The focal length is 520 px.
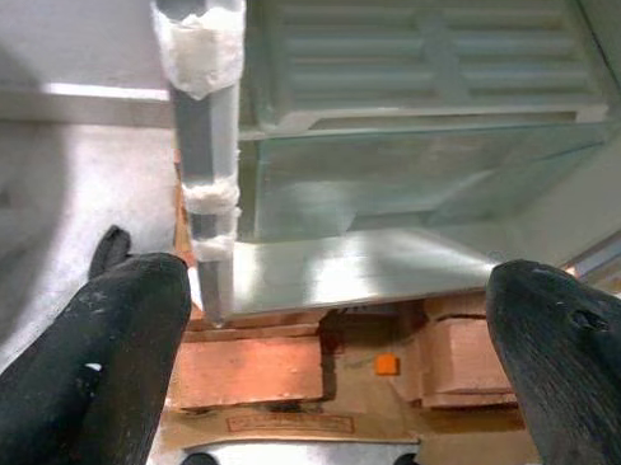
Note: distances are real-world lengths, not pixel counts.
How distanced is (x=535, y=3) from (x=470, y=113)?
0.474 feet

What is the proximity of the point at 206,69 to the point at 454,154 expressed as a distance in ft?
1.086

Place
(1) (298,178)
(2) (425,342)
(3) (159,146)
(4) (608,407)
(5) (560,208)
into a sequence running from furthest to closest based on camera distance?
(3) (159,146), (2) (425,342), (5) (560,208), (1) (298,178), (4) (608,407)

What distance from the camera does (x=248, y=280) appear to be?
1.887 ft

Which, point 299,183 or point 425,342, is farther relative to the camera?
point 425,342

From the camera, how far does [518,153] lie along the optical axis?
19.68 inches

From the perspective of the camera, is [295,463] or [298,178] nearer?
[298,178]

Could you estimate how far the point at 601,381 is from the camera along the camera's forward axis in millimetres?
65

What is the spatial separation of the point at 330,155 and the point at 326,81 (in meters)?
0.066

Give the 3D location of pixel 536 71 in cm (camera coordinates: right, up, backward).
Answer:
(18.8, 13.4, -43.1)

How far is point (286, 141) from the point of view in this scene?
40.1 cm

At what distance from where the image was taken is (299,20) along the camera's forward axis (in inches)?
16.34

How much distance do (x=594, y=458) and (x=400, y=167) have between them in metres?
0.431

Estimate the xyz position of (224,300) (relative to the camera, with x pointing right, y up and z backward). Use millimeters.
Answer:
(-83, -66, -496)

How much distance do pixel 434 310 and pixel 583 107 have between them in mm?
332

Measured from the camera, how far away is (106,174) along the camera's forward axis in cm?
85.9

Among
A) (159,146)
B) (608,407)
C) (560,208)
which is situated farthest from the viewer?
(159,146)

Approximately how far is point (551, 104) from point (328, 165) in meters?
0.189

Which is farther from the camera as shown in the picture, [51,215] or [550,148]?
[51,215]

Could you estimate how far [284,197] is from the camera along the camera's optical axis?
0.502m

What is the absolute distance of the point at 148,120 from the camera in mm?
904

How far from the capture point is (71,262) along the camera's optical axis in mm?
791

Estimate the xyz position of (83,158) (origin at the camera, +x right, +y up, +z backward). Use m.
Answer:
(-0.383, 0.125, -0.866)
